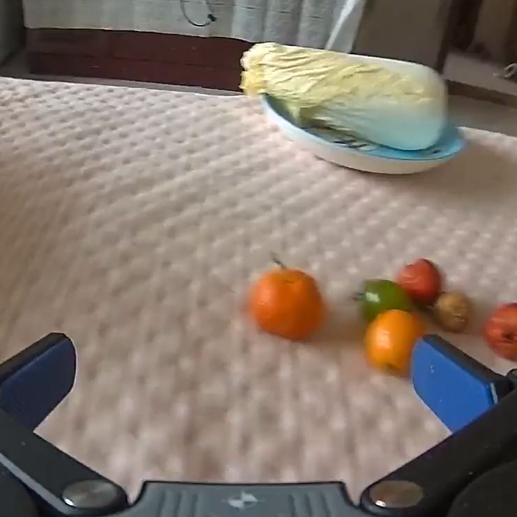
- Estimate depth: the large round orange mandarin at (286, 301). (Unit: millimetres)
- 265 mm
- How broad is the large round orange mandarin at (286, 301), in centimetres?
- 4.1 cm
